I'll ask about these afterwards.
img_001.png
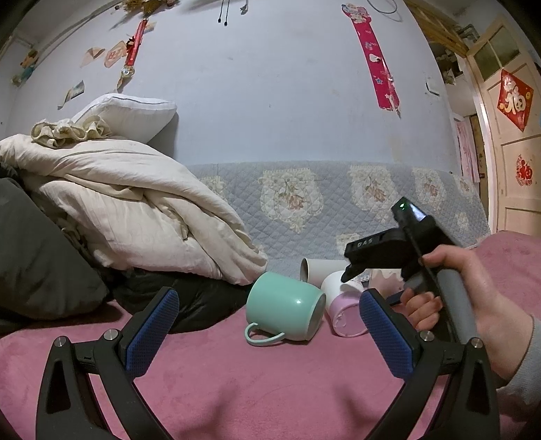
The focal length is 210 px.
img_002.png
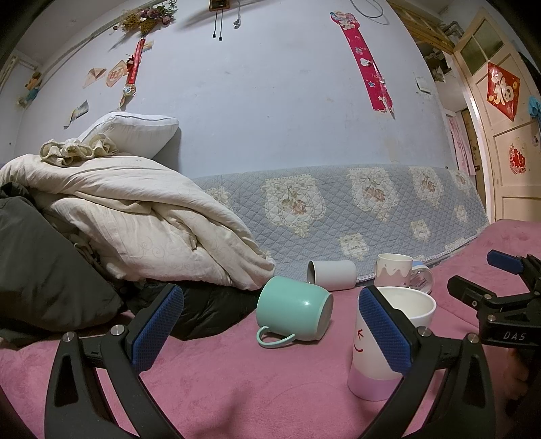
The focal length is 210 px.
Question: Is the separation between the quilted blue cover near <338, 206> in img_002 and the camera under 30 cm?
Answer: No

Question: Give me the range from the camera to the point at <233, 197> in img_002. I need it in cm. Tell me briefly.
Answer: It's roughly 65.2 cm from the lens.

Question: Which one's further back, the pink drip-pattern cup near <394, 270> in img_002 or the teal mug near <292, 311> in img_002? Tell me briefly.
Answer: The farther one is the pink drip-pattern cup.

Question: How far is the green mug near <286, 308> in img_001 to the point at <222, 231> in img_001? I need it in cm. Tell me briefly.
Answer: My estimate is 19.6 cm.

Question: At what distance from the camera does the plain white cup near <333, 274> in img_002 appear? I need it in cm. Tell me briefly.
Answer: Estimated at 45.4 cm.

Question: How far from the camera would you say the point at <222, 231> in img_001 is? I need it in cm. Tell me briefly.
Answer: The camera is 39.0 cm from the point at <222, 231> in img_001.

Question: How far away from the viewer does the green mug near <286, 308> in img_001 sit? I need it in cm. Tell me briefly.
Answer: About 25.5 cm from the camera.

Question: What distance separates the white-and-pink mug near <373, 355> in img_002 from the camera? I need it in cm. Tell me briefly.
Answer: It's about 13.0 cm away.

